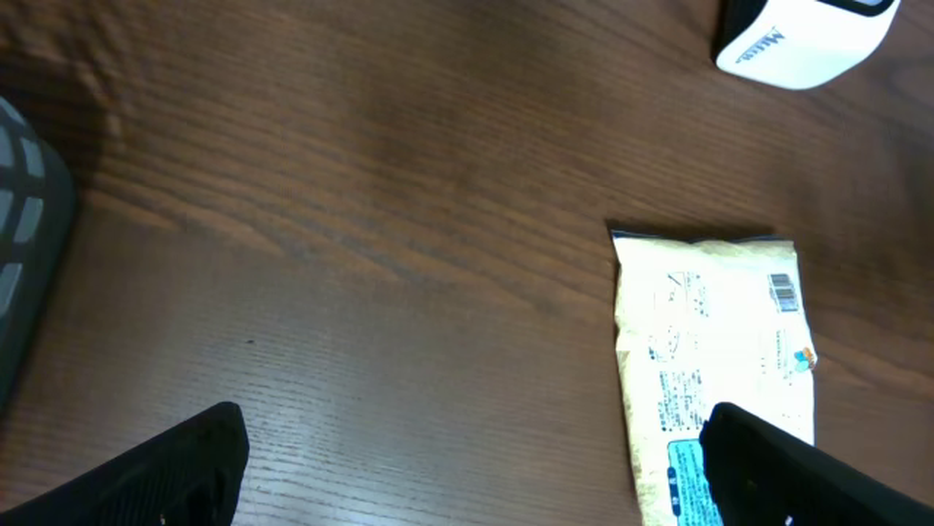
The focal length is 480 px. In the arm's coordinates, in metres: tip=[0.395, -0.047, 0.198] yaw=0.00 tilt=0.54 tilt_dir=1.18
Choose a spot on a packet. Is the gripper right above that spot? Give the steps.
Packet: at (715, 345)
Spot straight below the gripper: (395, 330)
Gap right in the picture ≈ 0.198 m
Gap up in the picture ≈ -0.008 m
Picture right, in the arm's axes = (cos(yaw), sin(yaw)) = (cos(0.00), sin(0.00)) = (1.000, 0.000)
Picture up, in the arm's axes = (-sin(yaw), cos(yaw)) = (0.000, 1.000)
Move = gap right * picture right + gap up * picture up = 0.198 * (1.000, 0.000) + (-0.008) * (0.000, 1.000) = (0.198, -0.008) m
Goal = tip + move = (0.395, -0.047) + (0.198, -0.008) = (0.593, -0.055) m
Distance to move = sqrt(0.198^2 + (-0.008)^2) = 0.198 m
Lined up (within 0.02 m)? 0.198 >= 0.02, so no
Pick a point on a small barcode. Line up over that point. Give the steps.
Small barcode: at (782, 287)
Spot straight below the gripper: (395, 330)
Gap right in the picture ≈ 0.238 m
Gap up in the picture ≈ 0.029 m
Picture right, in the arm's axes = (cos(yaw), sin(yaw)) = (cos(0.00), sin(0.00)) = (1.000, 0.000)
Picture up, in the arm's axes = (-sin(yaw), cos(yaw)) = (0.000, 1.000)
Move = gap right * picture right + gap up * picture up = 0.238 * (1.000, 0.000) + 0.029 * (0.000, 1.000) = (0.238, 0.029) m
Goal = tip + move = (0.395, -0.047) + (0.238, 0.029) = (0.633, -0.018) m
Distance to move = sqrt(0.238^2 + 0.029^2) = 0.240 m
Lined up before moving (within 0.02 m)? 0.240 >= 0.02, so no
